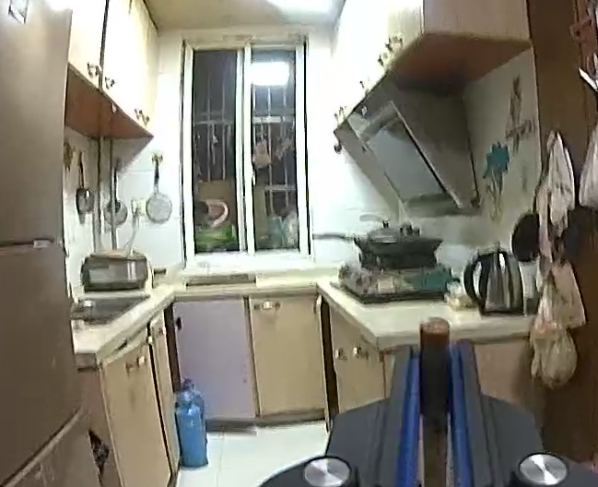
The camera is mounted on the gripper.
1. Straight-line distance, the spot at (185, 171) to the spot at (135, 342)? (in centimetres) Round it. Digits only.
168
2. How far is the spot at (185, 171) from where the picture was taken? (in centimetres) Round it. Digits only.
346
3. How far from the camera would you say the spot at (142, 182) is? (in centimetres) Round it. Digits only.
335
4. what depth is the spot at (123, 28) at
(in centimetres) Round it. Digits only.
240
